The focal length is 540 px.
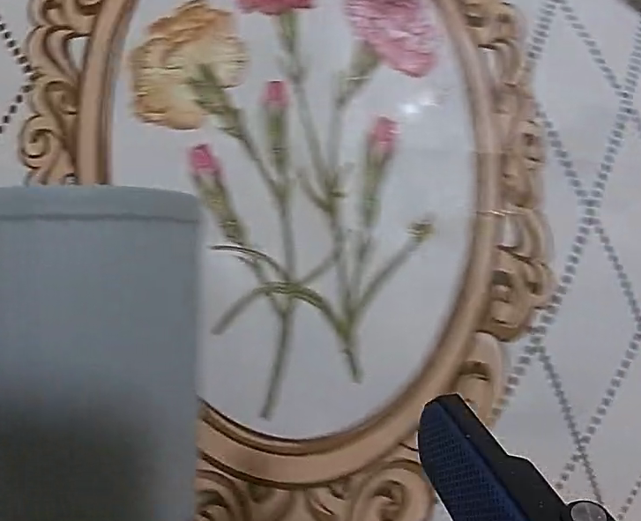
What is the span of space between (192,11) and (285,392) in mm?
150

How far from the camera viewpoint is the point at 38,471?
0.11 metres

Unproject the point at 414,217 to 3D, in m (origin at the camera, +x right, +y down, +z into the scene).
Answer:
(0.037, -0.016, 0.208)

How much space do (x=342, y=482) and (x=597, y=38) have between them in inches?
9.28

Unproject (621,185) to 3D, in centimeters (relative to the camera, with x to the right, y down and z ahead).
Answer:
(14.7, -3.3, 23.1)

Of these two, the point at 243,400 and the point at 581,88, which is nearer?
the point at 243,400

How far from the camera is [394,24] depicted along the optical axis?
0.685 feet

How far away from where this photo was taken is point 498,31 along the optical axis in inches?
8.62

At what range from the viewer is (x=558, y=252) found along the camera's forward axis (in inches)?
8.71

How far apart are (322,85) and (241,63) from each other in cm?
3.2

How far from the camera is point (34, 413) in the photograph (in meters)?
0.11

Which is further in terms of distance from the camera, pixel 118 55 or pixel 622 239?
pixel 622 239

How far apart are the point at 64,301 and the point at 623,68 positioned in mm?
270

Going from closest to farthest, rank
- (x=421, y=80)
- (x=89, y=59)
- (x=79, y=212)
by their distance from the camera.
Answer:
(x=79, y=212)
(x=89, y=59)
(x=421, y=80)

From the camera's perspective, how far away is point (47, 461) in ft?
0.36

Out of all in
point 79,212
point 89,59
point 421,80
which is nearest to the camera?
point 79,212

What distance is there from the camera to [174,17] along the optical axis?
0.19 m

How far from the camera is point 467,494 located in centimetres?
9.5

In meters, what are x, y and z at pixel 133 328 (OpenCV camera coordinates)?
(-0.043, 0.016, 0.121)

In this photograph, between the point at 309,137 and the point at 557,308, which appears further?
the point at 557,308

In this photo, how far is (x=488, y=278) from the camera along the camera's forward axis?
0.701ft
